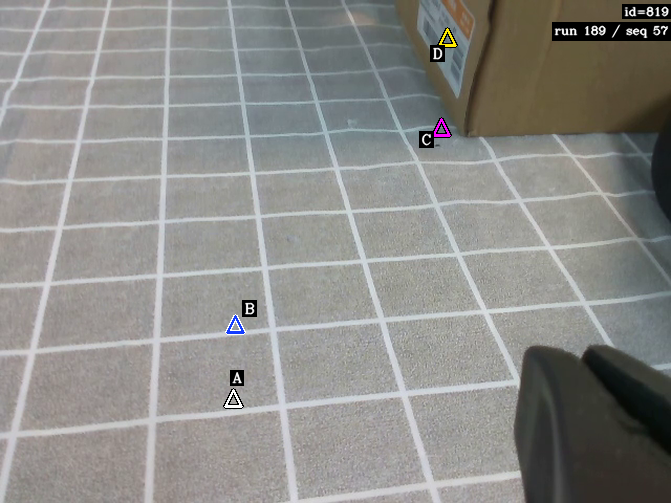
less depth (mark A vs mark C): Mark A.
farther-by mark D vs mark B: 5.1 inches.
